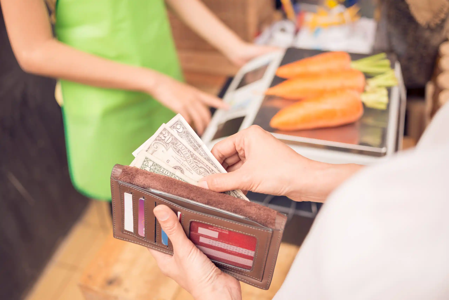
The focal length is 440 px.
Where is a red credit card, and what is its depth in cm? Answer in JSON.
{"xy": [224, 245], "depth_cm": 46.6}
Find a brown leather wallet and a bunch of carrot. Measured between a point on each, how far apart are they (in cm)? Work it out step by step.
Brown leather wallet: at (200, 221), depth ≈ 45.1 cm
Bunch of carrot: at (331, 90), depth ≈ 67.4 cm
Difference across the image ≈ 25.0 cm
Depth difference = 67.4 - 45.1 = 22.3 cm
Distance = √(difference across the image² + depth difference²) = √(25.0² + 22.3²) = 33.5 cm
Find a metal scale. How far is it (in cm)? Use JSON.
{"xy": [305, 142], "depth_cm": 60.3}
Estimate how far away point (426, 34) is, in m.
0.777
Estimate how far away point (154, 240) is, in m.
0.491
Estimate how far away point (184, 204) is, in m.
0.446
